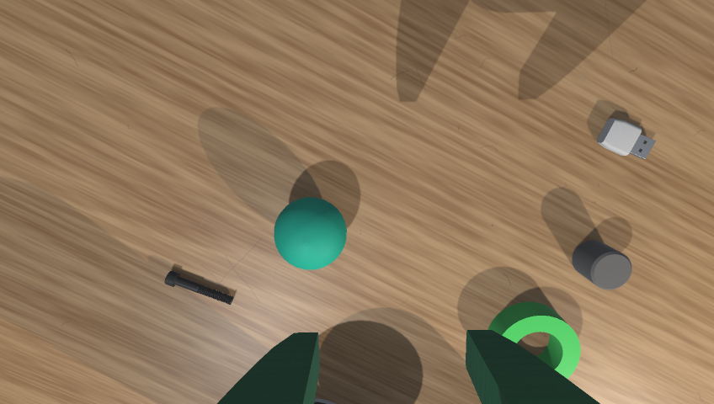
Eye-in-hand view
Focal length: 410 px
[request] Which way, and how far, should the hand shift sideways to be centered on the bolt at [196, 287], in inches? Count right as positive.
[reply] -4.6
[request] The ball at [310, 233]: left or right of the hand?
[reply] left
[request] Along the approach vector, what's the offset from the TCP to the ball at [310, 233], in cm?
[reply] 8.4
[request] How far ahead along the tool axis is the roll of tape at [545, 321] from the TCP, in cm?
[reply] 10.9
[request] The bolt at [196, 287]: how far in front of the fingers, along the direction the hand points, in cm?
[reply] 12.0
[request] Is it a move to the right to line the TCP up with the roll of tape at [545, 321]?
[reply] yes
